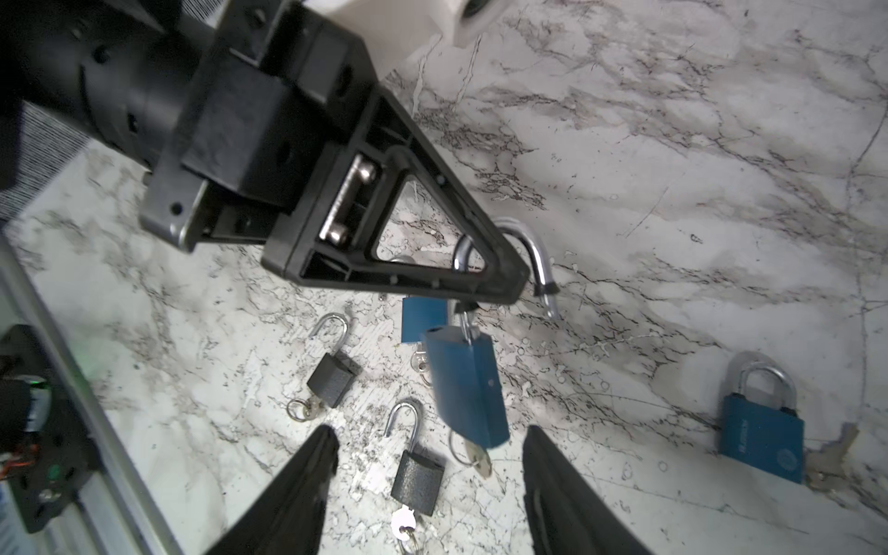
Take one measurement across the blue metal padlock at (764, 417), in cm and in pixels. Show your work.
Physical span ≈ 6.2 cm
Endpoints: (760, 469), (770, 365)
Apparent span = √((770 − 760)² + (469 − 365)²) = 104 px
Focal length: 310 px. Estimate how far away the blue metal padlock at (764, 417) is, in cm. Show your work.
Distance from the camera = focal length × physical span / apparent span = 310 × 6.2 / 104 = 18.5 cm
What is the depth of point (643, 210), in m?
0.25
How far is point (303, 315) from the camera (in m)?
0.28
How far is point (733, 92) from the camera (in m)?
0.26
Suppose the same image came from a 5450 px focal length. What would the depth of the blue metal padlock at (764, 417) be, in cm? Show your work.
Distance from the camera = focal length × physical span / apparent span = 5450 × 6.2 / 104 = 324.9 cm
